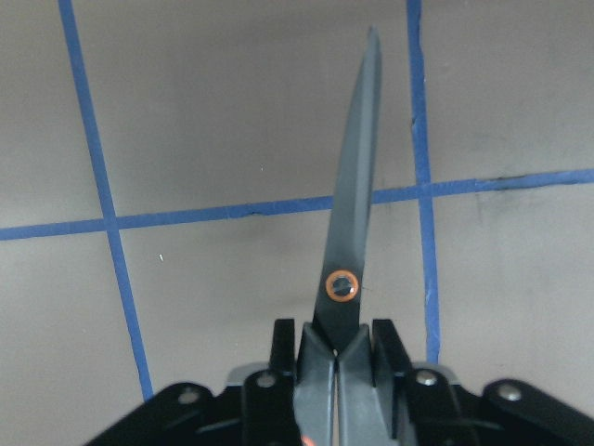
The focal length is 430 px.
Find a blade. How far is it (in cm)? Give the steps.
Location: (335, 318)
Opposite edges: (333, 349), (361, 64)
Span in pixels = sqrt((361 - 333)^2 + (349 - 64)^2) = 286 px
True span ≈ 9.7 cm
Depth = focal length * true span / span in pixels = 430 * 9.7 / 286 = 14.6 cm
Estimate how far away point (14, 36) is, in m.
0.32
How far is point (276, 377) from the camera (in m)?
0.12
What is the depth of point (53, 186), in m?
0.34
